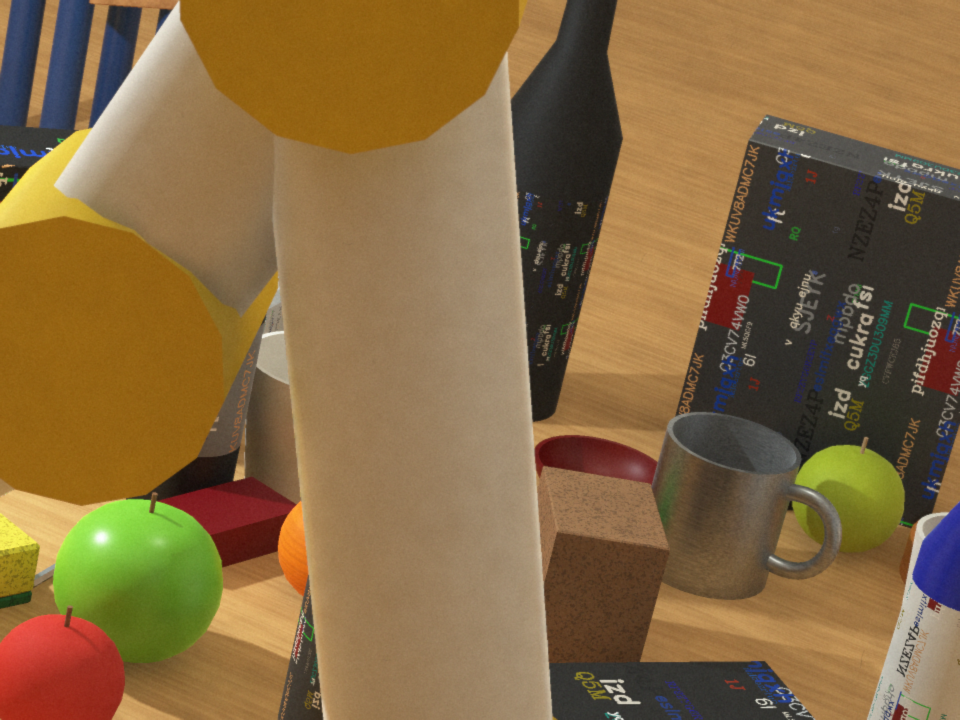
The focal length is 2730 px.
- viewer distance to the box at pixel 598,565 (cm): 141
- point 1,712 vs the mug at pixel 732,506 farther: mug at pixel 732,506
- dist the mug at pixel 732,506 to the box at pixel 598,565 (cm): 14
